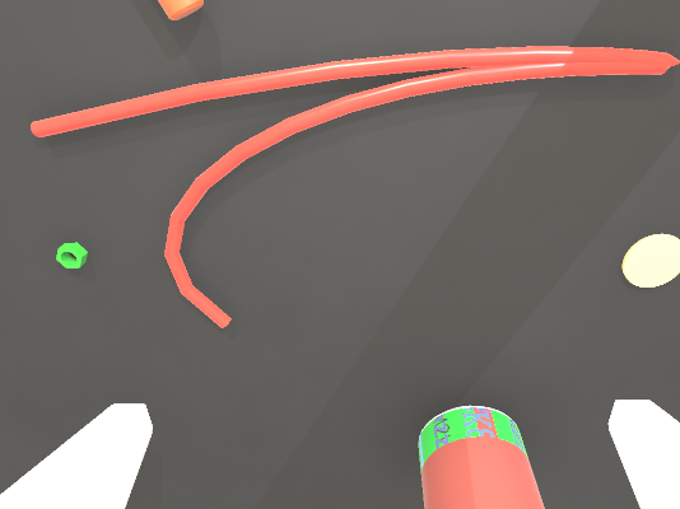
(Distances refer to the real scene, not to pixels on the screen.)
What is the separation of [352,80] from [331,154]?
0.091 feet

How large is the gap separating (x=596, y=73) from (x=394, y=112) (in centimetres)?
6.9

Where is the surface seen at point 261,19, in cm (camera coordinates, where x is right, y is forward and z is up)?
(-2.6, 15.9, 7.8)

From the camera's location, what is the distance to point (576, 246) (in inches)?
7.56

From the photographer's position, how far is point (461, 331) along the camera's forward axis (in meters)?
0.22

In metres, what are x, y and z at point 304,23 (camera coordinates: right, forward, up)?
(-0.011, 0.159, 0.077)

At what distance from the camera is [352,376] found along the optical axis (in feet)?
0.77

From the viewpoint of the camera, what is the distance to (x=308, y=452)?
0.26m

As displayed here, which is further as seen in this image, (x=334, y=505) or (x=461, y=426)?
(x=334, y=505)

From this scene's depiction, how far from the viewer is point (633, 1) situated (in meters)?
0.15

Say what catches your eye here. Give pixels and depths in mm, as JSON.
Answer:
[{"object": "coin", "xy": [655, 260], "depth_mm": 191}, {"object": "nut", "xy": [68, 258], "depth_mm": 208}]

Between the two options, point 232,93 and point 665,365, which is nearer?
point 232,93

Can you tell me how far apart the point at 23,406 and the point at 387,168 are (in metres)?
0.23

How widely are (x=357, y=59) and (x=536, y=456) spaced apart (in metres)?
0.23

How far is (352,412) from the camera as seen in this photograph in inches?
9.72

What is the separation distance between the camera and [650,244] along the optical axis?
0.19 metres

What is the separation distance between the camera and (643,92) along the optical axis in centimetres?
16.1
